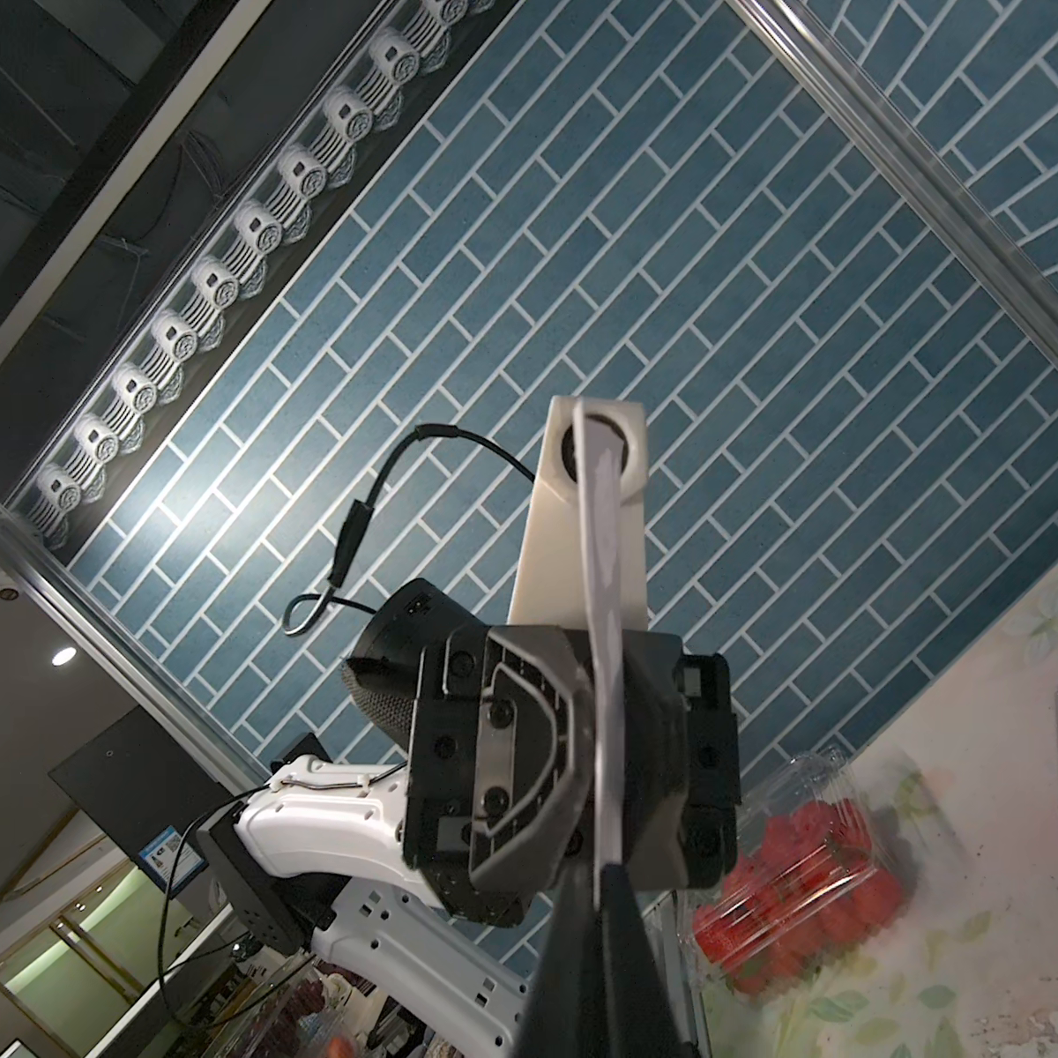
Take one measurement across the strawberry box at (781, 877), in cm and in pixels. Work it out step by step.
Physical size ~ 20.2 cm
Edge pixels: (682, 937), (869, 825)
Size in the image = sqrt((869 - 682)**2 + (937 - 825)**2) = 218 px
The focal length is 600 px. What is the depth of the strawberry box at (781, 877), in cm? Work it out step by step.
Depth = focal length * physical size / size in the image = 600 * 20.2 / 218 = 55.6 cm
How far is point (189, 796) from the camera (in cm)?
80.1
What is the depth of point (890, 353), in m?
0.68
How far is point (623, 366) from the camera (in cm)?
69.3
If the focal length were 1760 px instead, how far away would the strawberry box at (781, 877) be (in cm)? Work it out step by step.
Depth = focal length * physical size / size in the image = 1760 * 20.2 / 218 = 163.1 cm
